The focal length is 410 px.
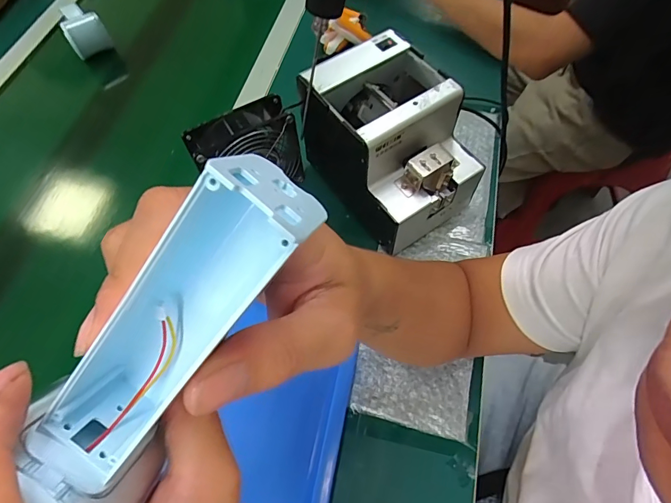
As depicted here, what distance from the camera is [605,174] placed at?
887 millimetres

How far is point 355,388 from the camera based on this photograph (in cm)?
41.9

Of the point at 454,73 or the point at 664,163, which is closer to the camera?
the point at 454,73

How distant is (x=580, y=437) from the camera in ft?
0.97

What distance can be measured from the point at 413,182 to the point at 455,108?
0.09 metres

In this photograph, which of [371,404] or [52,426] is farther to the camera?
[371,404]

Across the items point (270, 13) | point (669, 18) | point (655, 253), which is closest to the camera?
point (655, 253)

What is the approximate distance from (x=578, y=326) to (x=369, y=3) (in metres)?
0.72

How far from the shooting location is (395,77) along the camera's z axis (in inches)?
18.20

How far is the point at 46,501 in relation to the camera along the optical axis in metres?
0.10

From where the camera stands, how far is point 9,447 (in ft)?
0.33

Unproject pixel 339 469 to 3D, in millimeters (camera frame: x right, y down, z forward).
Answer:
(3, 204, 386)

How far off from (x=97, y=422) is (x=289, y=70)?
62.5cm

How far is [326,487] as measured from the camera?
37.9 cm

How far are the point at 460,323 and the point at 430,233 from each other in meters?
0.18

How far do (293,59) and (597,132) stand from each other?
60.2 centimetres

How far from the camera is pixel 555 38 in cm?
60.2

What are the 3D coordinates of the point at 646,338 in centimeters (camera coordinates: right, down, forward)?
(18.5, 5.2, 24.5)

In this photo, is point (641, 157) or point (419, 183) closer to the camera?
point (419, 183)

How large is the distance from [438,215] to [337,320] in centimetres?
35.4

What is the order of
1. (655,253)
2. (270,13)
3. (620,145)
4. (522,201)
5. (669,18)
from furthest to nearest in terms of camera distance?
1. (522,201)
2. (270,13)
3. (620,145)
4. (669,18)
5. (655,253)

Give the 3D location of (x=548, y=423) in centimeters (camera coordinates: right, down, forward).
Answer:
(18.3, 14.8, 35.4)

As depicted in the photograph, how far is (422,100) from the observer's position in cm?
40.1
